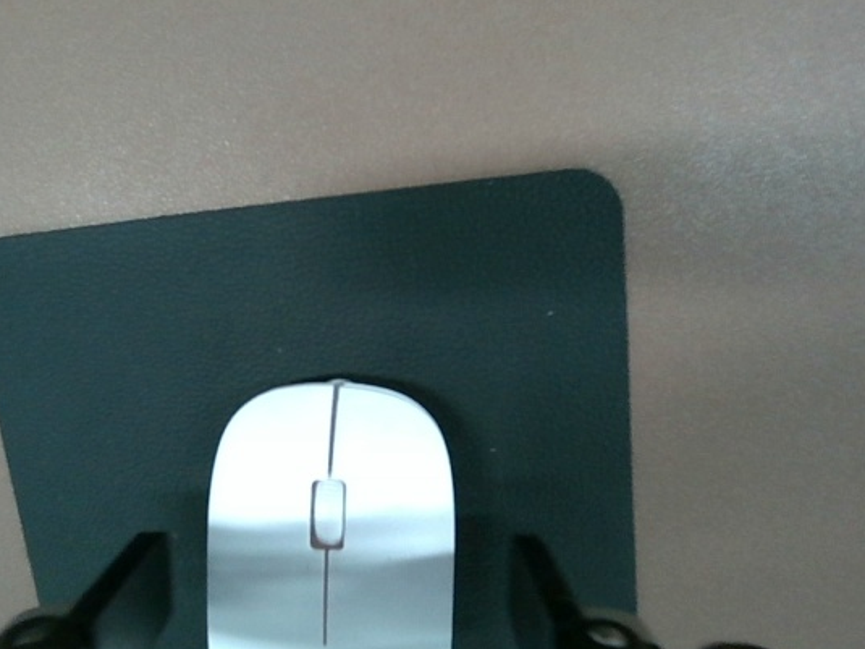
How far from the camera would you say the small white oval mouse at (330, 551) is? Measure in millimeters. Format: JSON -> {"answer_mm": 135}
